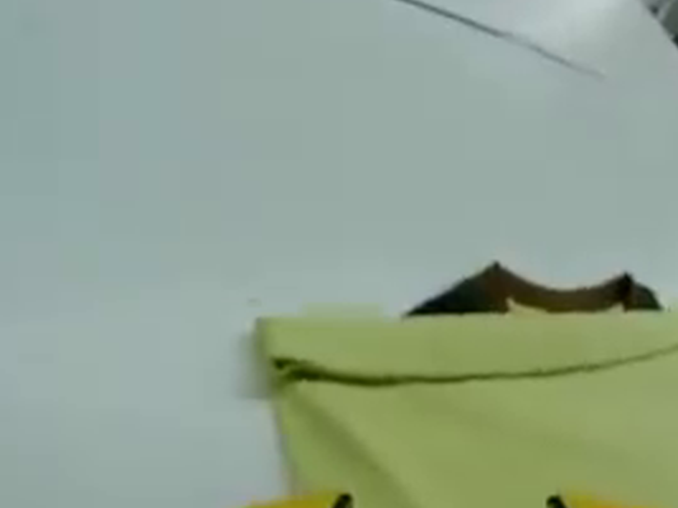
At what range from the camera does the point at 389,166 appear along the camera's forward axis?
305 mm

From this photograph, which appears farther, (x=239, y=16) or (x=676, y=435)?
(x=239, y=16)

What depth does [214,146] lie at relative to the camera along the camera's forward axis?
26.2 centimetres

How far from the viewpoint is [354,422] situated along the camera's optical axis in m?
0.205

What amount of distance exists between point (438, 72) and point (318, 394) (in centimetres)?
27.5

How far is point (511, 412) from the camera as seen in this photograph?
0.236 m

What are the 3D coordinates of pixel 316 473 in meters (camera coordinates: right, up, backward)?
(-0.011, -0.081, -0.190)

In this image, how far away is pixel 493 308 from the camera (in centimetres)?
26.7

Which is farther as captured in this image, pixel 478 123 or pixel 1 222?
pixel 478 123

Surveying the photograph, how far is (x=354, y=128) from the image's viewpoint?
310 mm

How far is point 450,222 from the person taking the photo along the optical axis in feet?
0.984

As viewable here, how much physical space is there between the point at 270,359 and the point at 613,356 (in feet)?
0.656

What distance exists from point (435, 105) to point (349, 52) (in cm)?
7.1

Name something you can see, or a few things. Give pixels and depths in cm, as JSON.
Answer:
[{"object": "brown collar", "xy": [531, 290], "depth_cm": 28.6}]

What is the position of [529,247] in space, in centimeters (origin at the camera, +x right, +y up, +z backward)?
(11.6, 0.4, -31.6)

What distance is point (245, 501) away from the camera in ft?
0.584

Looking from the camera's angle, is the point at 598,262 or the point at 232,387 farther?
the point at 598,262

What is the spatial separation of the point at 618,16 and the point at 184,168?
2.694ft
